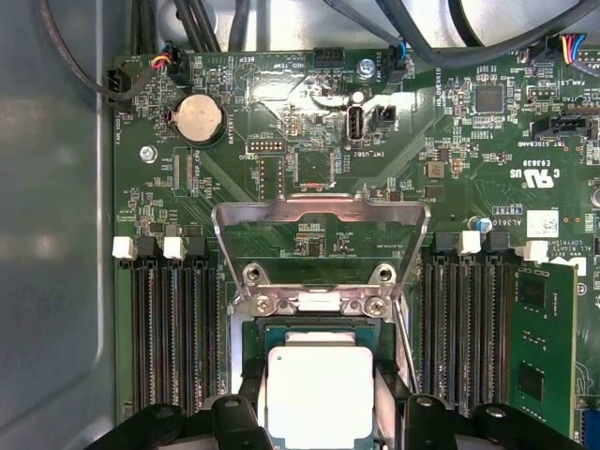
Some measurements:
Point <451, 290> has a depth from the camera of 154 mm.
The camera sees point <357, 77> at a depth of 158 mm.
Looking through the camera, point <174, 47> is about 146 mm away.
Of the pair point <34, 41> and point <434, 270>, the one farther out is point <434, 270>.
As far as I can tell, point <126, 198> is 163 mm from the camera.
